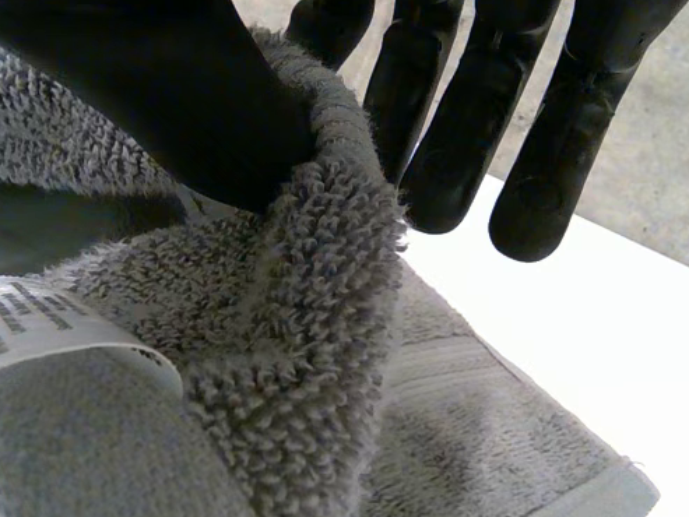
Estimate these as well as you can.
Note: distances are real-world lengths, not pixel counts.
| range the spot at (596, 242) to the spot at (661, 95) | 6.9in |
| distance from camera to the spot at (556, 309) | 17.9in |
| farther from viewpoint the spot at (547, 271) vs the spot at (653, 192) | the spot at (653, 192) |
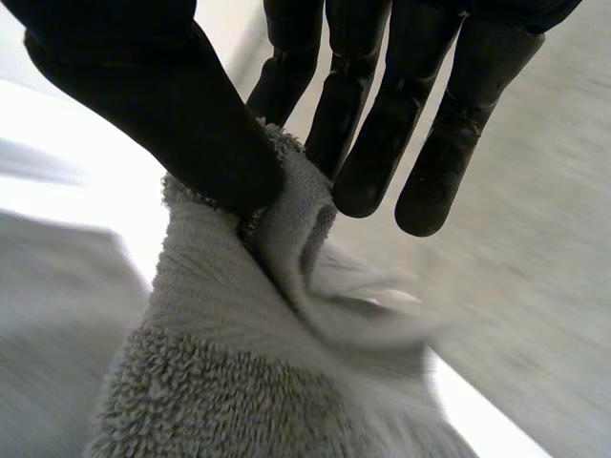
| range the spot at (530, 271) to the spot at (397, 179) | 9.3in |
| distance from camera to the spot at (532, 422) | 19.1in |
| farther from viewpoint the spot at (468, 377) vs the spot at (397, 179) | the spot at (397, 179) |
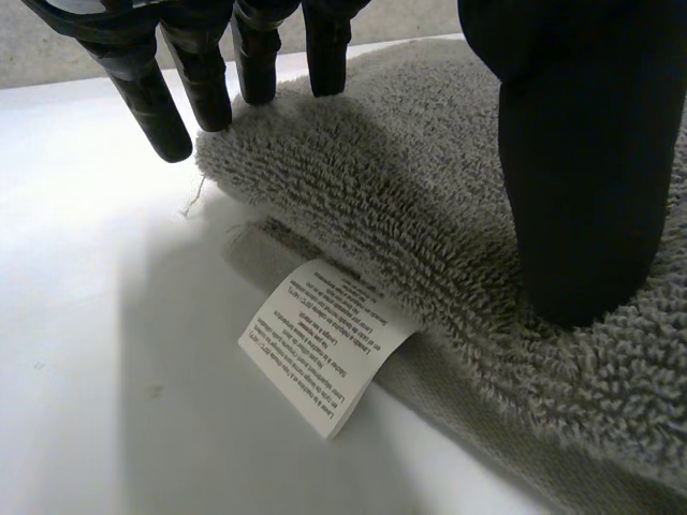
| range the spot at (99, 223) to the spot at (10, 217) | 2.4in |
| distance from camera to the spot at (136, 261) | 10.3in |
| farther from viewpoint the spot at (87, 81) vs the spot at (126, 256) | the spot at (87, 81) |
